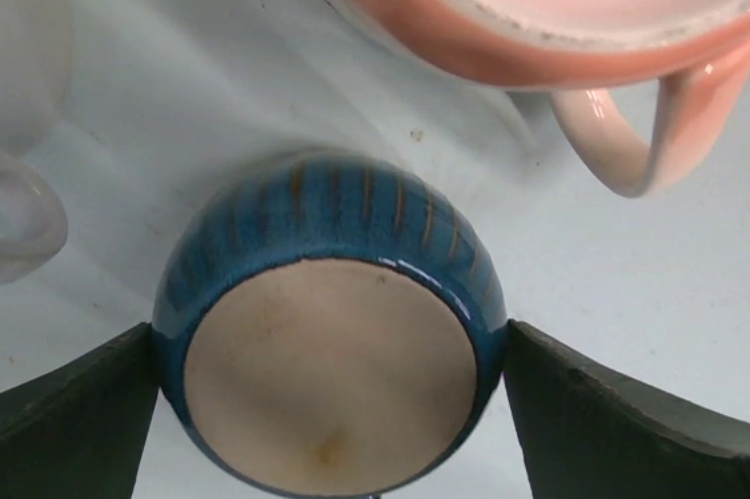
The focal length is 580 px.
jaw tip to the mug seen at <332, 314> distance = 35 millimeters
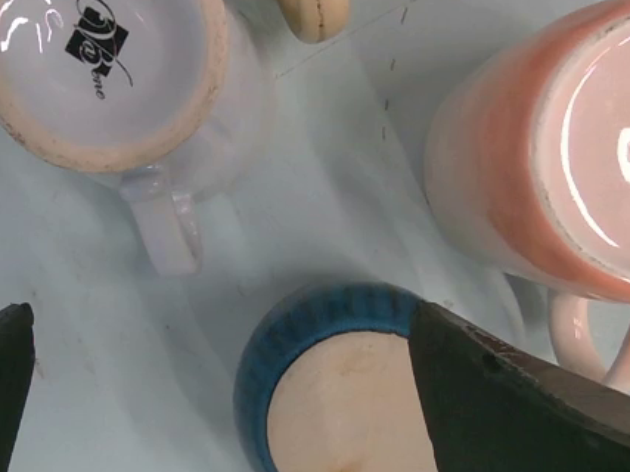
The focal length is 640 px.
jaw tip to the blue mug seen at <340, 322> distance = 61 millimeters
